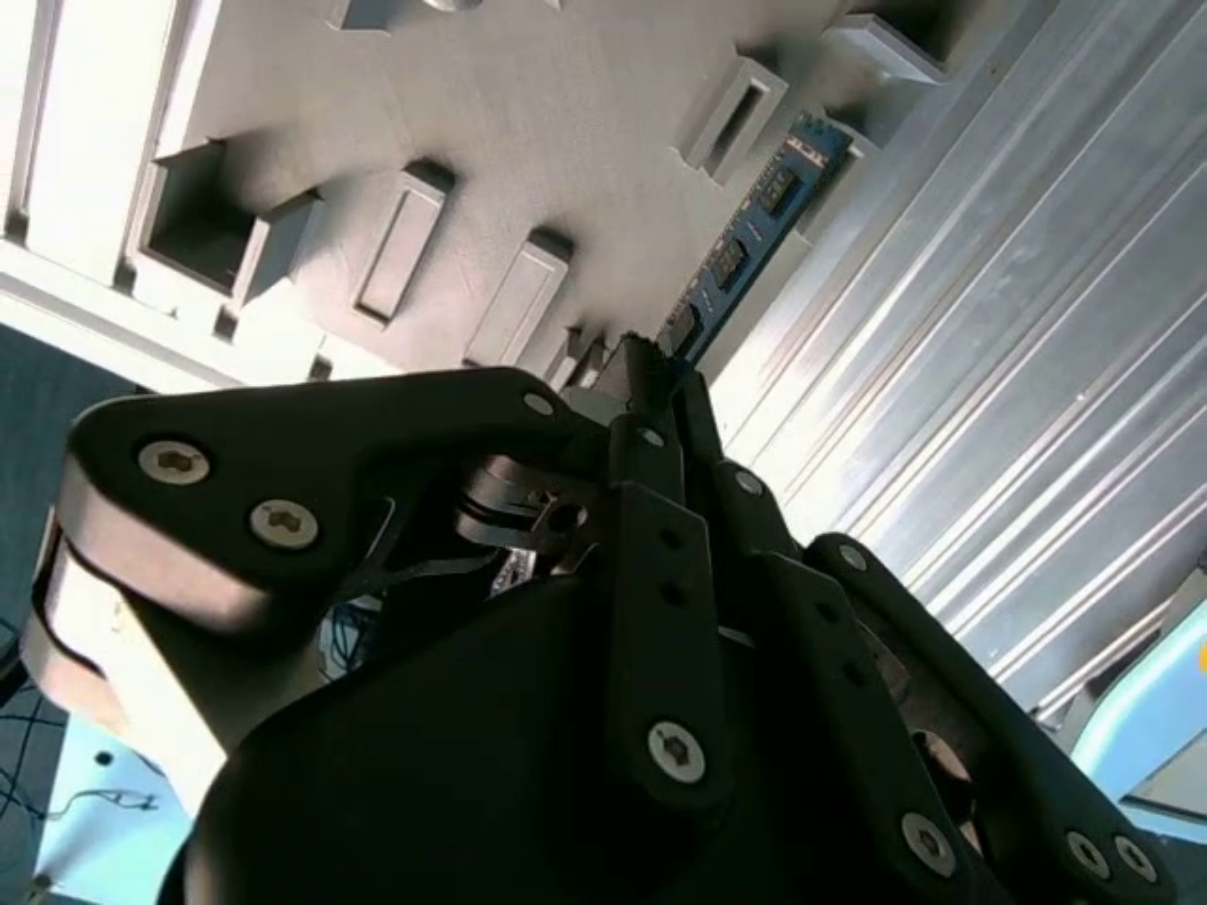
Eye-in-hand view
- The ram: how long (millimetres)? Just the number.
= 54
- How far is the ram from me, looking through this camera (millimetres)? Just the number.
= 154
